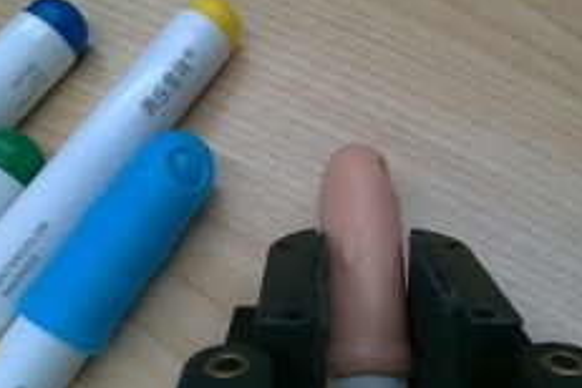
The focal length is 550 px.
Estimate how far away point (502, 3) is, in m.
0.14
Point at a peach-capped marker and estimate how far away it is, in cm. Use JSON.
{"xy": [369, 356], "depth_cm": 8.2}
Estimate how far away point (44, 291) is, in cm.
10.0
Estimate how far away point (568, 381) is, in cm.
6.3
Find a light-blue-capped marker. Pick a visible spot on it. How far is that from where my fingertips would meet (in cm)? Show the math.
Where the fingertips would meet: pixel (362, 268), depth ~ 11.2 cm
Light-blue-capped marker: pixel (76, 301), depth ~ 9.9 cm
Ahead = object depth - fingertip depth = 9.9 - 11.2 = -1.3 cm
Right of the fingertips ~ -5.3 cm
Down from the fingertips ~ 0.5 cm
Straight-line distance = sqrt(ahead**2 + right**2 + down**2) = sqrt((-1.3)**2 + (-5.3)**2 + 0.5**2) = 5.5 cm
